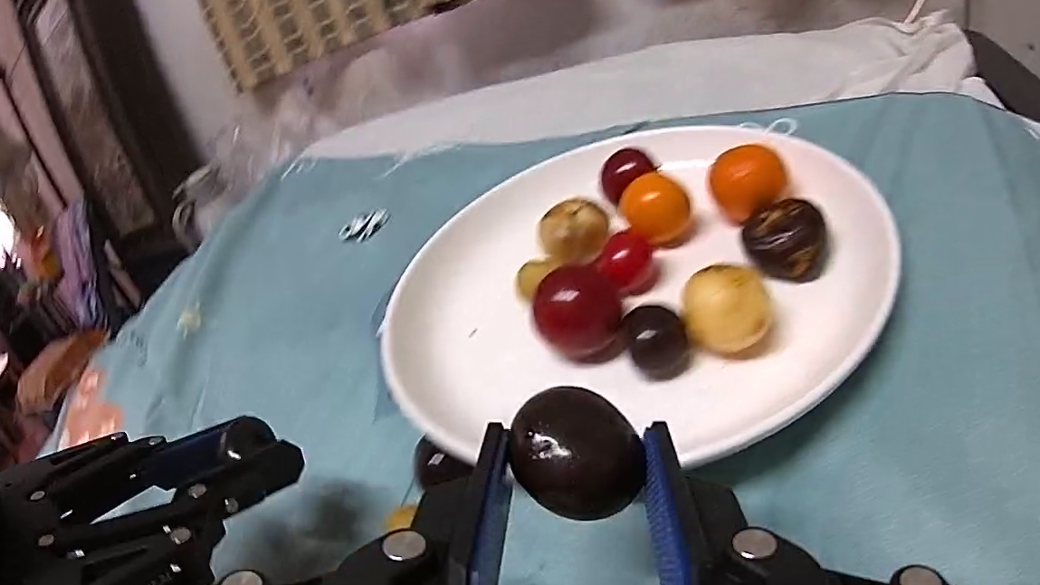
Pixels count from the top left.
The dark fruit at <576, 453> measures 3.1cm across.
Measured from the camera, the orange at <747, 175> is 27.9cm away.
The depth of the plate is 28.2cm.
The camera is separated from the dark fruit at <576, 453> by 11.0cm.
